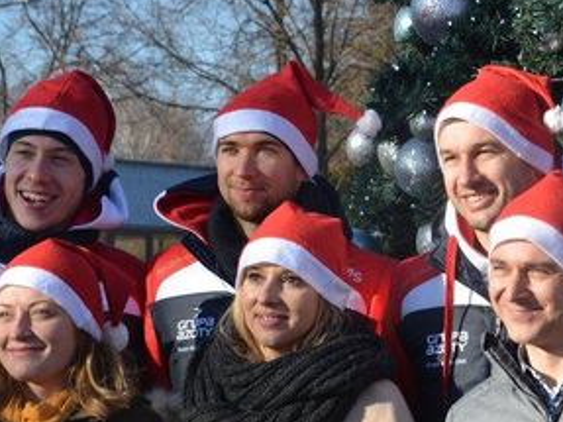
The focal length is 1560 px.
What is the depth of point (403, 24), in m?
8.49
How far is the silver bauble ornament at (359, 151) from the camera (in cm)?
866.4
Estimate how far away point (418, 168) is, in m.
7.91
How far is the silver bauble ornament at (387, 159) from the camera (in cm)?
843.0
